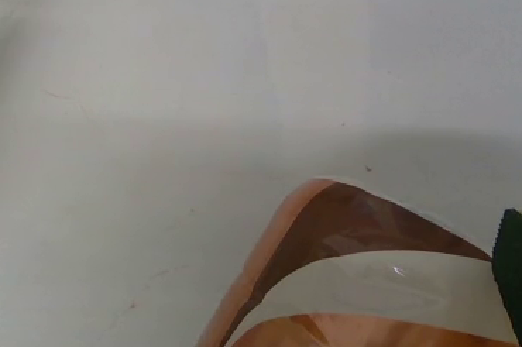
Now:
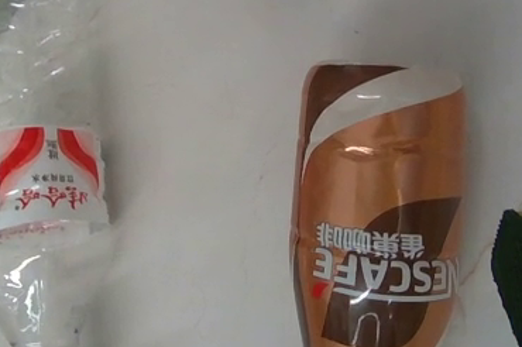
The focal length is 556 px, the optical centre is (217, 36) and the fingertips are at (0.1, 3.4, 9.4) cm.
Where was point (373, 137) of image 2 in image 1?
out of view
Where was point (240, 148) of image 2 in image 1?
[130, 246]
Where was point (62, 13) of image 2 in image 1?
out of view
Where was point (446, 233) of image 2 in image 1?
out of view
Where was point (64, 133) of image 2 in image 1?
out of view
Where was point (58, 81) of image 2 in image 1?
out of view
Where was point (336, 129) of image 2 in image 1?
[322, 307]
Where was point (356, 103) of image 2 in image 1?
[377, 279]
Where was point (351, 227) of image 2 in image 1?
out of view
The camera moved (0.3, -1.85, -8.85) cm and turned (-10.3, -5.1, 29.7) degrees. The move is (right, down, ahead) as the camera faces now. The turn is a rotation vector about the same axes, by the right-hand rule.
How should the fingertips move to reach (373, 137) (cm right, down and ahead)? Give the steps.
Match in image 1: out of view, so can't triangulate
Depth by eye ≈ 18.1 cm
Right of the camera = (x - centre x) * depth / focal length = (373 - 217) * 18.1 / 556 = 5.1 cm
Down from the camera = (y - centre y) * depth / focal length = (137 - 36) * 18.1 / 556 = 3.3 cm
Offset = (right, down, depth) - fingertips = (5.1, 3.3, 18.1) - (0.1, 3.4, 9.4) = (5.0, -0.1, 8.7) cm
Would closing now pinch that exact spot? no
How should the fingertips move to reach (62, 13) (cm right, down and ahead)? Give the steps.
Match in image 1: out of view, so can't triangulate
Depth by eye ≈ 32.4 cm
Right of the camera = (x - centre x) * depth / focal length = (62 - 217) * 32.4 / 556 = -9.0 cm
Down from the camera = (y - centre y) * depth / focal length = (13 - 36) * 32.4 / 556 = -1.3 cm
Offset = (right, down, depth) - fingertips = (-9.0, -1.3, 32.4) - (0.1, 3.4, 9.4) = (-9.1, -4.7, 23.0) cm
Would closing now pinch that exact spot? no
